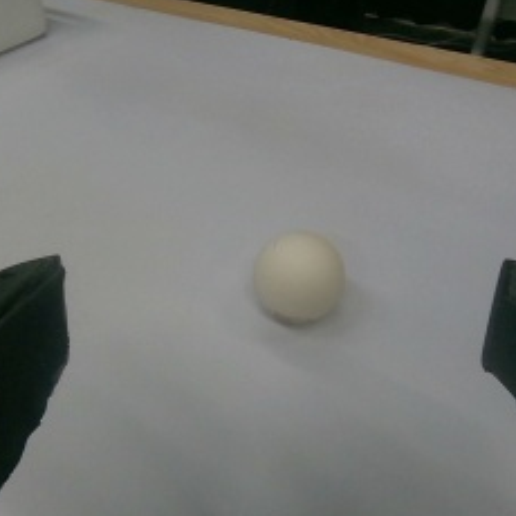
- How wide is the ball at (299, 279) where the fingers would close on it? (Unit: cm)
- 3.9 cm.
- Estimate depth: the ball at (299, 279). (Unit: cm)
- 19.8 cm.
